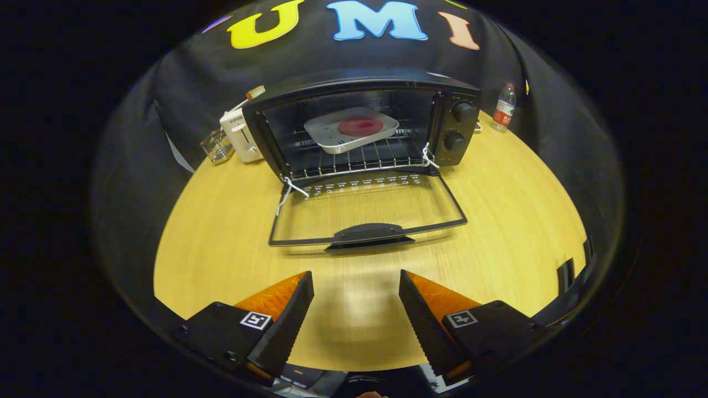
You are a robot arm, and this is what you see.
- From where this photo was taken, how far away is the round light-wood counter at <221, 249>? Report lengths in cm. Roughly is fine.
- Roughly 25 cm
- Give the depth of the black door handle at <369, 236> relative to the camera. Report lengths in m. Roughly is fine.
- Roughly 0.21 m
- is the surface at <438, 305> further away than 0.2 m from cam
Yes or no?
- No
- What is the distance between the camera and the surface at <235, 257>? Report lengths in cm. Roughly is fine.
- Roughly 23 cm
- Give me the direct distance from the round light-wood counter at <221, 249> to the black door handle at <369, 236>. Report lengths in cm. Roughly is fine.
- Roughly 28 cm
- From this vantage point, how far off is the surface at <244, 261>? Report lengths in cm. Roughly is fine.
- Roughly 23 cm
